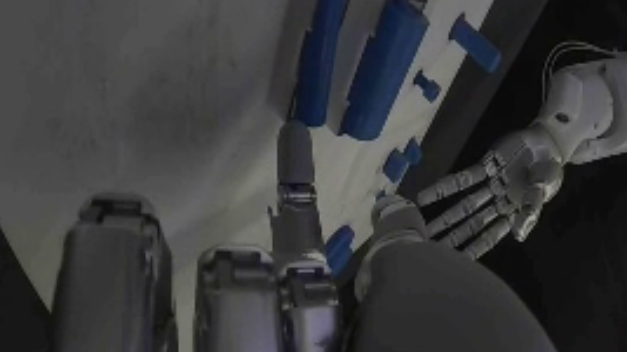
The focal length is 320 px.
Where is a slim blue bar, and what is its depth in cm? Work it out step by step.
Pixel: (383, 64)
Endpoints: (363, 59), (406, 78)
Size in the image = √((406 − 363)² + (78 − 59)²) = 47 px
Physical size ≈ 2.4 cm
Distance = focal length × physical size ÷ size in the image = 320 × 2.4 ÷ 47 = 16.3 cm
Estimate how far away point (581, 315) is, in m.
0.80
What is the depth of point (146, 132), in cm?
10.0
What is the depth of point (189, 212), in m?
0.14
